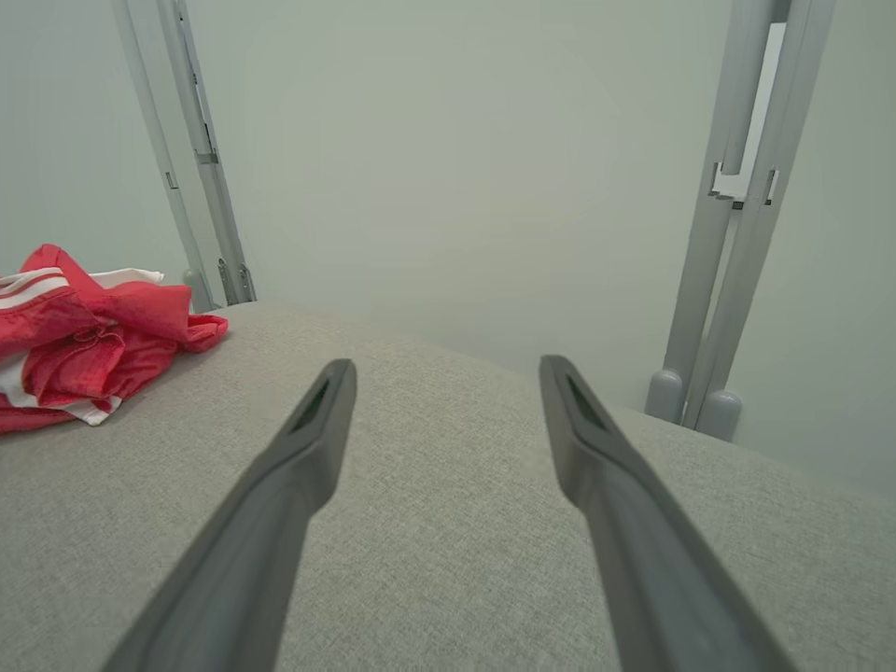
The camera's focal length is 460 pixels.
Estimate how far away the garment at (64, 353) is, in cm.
32.9
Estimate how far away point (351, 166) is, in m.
0.820
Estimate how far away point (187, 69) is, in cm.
96.5
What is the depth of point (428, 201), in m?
0.746
